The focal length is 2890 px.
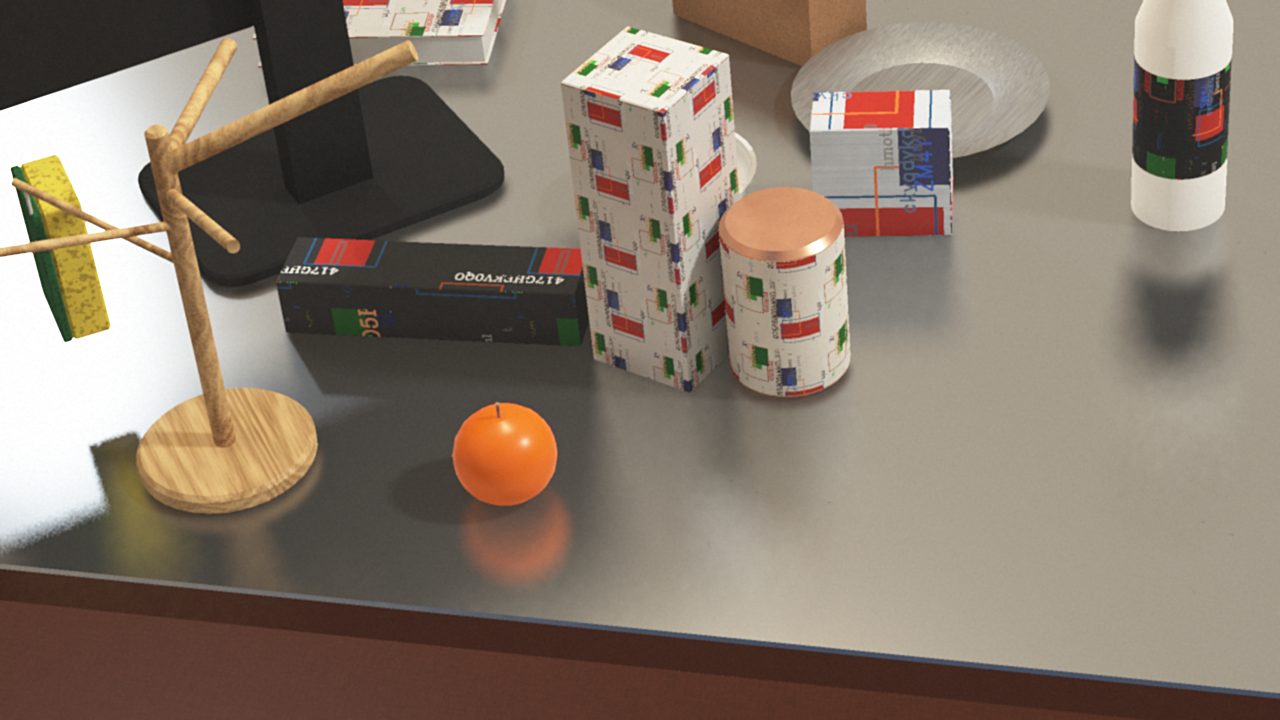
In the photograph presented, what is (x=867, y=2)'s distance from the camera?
2.113 metres

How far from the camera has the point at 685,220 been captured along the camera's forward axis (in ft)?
5.574

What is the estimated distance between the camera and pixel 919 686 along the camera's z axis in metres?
1.578

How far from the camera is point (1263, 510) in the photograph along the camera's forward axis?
163.7 cm

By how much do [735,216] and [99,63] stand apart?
43.7cm

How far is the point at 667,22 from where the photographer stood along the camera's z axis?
2.115 meters

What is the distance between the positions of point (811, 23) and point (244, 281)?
441mm

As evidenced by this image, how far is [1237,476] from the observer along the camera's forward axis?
1.662 meters

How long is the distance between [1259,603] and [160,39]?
30.92 inches

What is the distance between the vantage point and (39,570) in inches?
66.49

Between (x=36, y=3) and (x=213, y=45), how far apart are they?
1.128 ft

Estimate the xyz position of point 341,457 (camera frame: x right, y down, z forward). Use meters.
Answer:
(-0.181, 0.059, 1.746)

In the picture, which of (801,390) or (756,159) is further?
(756,159)

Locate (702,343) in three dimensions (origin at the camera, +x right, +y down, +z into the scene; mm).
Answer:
(38, -10, 1760)

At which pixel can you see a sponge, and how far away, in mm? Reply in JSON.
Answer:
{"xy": [62, 266], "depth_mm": 1740}

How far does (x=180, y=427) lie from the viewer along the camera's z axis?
69.31 inches

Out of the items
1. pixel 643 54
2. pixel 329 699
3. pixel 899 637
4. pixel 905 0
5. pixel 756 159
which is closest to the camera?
pixel 899 637

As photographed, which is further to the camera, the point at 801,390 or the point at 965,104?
the point at 965,104
